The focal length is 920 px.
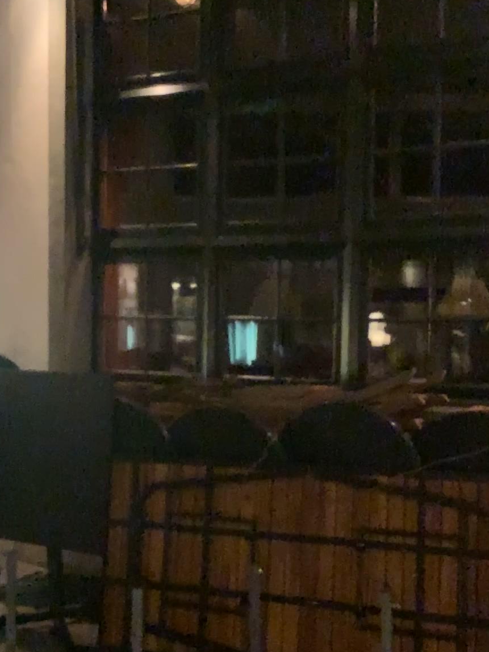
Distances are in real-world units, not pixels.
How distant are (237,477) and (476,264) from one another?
1.63 m

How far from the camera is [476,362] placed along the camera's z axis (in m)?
4.62

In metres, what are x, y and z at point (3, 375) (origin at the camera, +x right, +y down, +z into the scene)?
(-1.12, 0.23, 4.26)

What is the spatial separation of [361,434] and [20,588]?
5.15 ft

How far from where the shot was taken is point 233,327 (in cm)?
485

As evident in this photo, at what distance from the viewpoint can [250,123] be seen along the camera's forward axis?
189 inches

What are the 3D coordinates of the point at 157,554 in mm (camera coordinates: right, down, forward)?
(-353, 919, 3657)

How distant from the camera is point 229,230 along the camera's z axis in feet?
16.0

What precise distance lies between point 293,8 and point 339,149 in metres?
0.77

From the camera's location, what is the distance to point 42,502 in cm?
410

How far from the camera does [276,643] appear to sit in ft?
11.2

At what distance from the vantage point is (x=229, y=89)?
487 centimetres

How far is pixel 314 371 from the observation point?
4.62 m

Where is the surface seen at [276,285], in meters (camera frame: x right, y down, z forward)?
(0.16, -0.21, 4.74)

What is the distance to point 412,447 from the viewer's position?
11.0 ft
